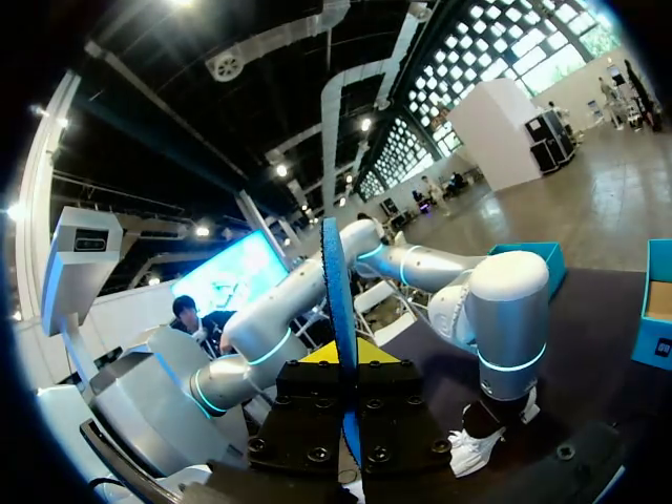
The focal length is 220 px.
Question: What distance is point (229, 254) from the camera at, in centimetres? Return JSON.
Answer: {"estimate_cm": 176.2}

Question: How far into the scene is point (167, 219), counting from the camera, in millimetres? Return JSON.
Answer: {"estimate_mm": 4335}

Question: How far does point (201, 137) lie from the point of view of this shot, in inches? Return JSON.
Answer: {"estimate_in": 142.3}

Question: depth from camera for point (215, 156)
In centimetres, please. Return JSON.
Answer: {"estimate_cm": 446.1}

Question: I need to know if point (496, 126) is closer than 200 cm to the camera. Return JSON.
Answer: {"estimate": false}

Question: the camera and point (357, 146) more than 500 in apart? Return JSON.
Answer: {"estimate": false}

